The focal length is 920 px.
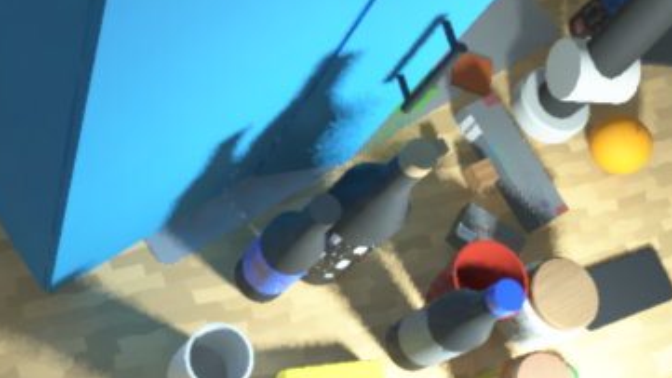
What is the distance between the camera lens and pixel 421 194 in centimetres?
112.8

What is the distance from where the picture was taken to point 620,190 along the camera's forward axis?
4.023ft

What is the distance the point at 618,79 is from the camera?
3.614 feet

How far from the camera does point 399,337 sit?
3.307ft

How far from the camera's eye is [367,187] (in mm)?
850

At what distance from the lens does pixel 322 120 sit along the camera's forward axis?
3.078ft

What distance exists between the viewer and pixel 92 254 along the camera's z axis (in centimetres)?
89.6

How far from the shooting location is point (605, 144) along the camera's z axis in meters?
1.179
